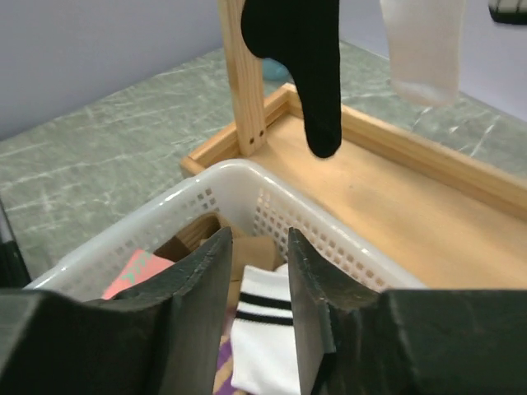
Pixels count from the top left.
[INFO] the white basket seen at [235, 188] left/right from fingers: left by 1.3 inches
[INFO] fingertips → the black-and-white striped sock seen at [262, 332]: 6.6 inches
[INFO] gripper advance to level with the white basket seen at [235, 188]: 5.9 inches
